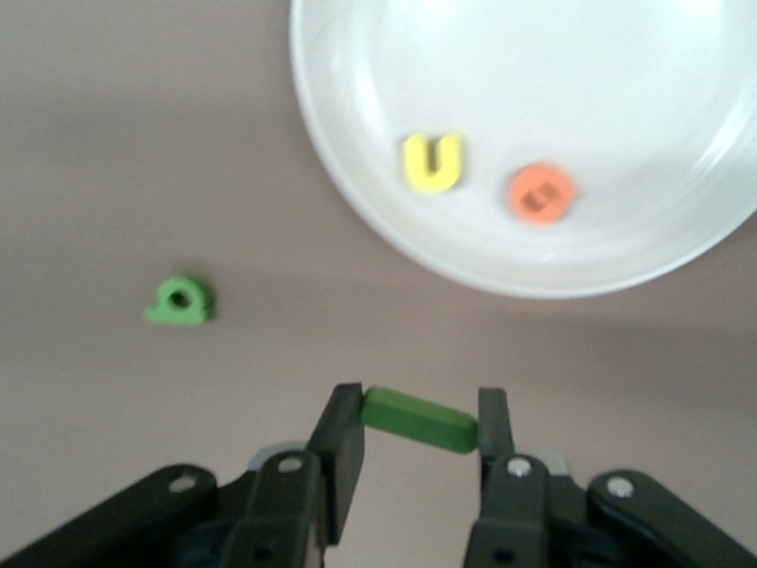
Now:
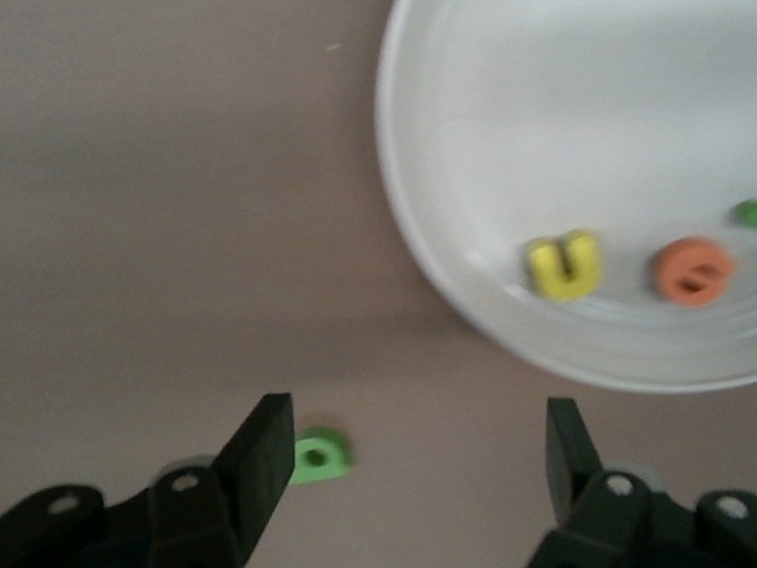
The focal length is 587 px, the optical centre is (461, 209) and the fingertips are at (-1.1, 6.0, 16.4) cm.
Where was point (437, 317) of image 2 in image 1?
[322, 194]
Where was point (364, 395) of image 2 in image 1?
[240, 250]
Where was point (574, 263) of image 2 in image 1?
[439, 160]
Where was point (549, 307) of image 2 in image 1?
[412, 196]
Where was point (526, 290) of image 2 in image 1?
[397, 177]
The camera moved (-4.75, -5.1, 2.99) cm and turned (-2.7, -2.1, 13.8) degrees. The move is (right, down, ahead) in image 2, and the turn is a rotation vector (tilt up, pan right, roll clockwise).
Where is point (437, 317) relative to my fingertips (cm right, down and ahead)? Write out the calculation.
Same point in image 1: (322, 194)
Lens distortion: small
With the camera's turn undone = (322, 194) rotated by (2.7, 2.1, -13.8) degrees = (341, 198)
Shift in y = 198 - 317 = -119 px
Pixels from centre = 198 - 209 = -11 px
Depth = (focal length * move down - pixels from centre * move ahead) / shift = (587 * (-5.1) - (-11) * 2.99) / (-119) = (-2993.7 - (-32.89)) / (-119) = -2960.81 / (-119) = 24.9 cm
Right of the camera = (x - centre x) * depth / focal length = (437 - 461) * 24.9 / 587 = -1.0 cm
Down from the camera = (y - centre y) * depth / focal length = (317 - 209) * 24.9 / 587 = 4.6 cm
From the fingertips = (right, down, depth) - fingertips = (-1.0, 4.6, 24.9) - (-1.1, 6.0, 16.4) = (0.1, -1.4, 8.5) cm
Between the fingers? no
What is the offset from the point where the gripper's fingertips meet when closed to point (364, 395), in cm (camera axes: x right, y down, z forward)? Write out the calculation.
Same point in image 1: (240, 250)
Lens distortion: small
With the camera's turn undone = (240, 250) rotated by (2.7, 2.1, -13.8) degrees = (277, 270)
Shift in y = 270 - 395 = -125 px
Pixels from centre = 270 - 209 = 61 px
Depth = (focal length * move down - pixels from centre * move ahead) / shift = (587 * (-5.1) - 61 * 2.99) / (-125) = (-2993.7 - 182.39) / (-125) = -3176.09 / (-125) = 25.4 cm
Right of the camera = (x - centre x) * depth / focal length = (364 - 461) * 25.4 / 587 = -4.2 cm
Down from the camera = (y - centre y) * depth / focal length = (395 - 209) * 25.4 / 587 = 8.0 cm
From the fingertips = (right, down, depth) - fingertips = (-4.2, 8.0, 25.4) - (-1.1, 6.0, 16.4) = (-3.1, 2.0, 9.0) cm
Between the fingers? no
